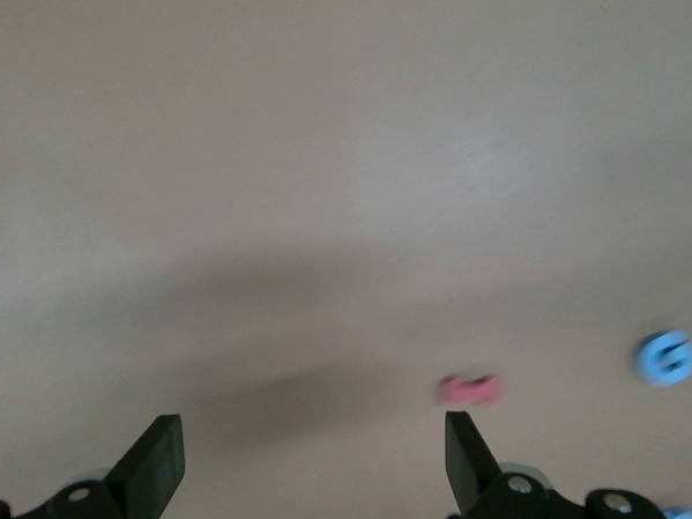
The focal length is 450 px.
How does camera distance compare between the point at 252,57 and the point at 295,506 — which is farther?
the point at 295,506

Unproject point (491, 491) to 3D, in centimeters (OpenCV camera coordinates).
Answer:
(3.4, 5.4, 10.3)

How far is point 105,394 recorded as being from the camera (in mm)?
289

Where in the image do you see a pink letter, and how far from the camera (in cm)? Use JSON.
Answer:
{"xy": [473, 387], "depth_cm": 28.0}

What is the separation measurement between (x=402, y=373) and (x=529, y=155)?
0.522 ft

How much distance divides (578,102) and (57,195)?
0.332 m

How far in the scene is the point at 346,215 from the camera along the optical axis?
280 millimetres

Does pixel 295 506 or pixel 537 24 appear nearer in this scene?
pixel 537 24

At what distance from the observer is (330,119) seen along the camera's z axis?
10.87 inches

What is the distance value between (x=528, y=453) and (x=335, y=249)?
0.183 m

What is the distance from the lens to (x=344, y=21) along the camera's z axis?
10.69 inches

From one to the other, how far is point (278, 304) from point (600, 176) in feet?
0.713

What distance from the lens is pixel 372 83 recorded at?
0.899 feet

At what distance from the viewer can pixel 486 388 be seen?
280mm

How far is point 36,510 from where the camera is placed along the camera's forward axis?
106 millimetres

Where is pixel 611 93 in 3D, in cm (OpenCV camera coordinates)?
(16.4, -10.3, 27.4)

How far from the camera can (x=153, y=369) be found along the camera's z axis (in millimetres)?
288
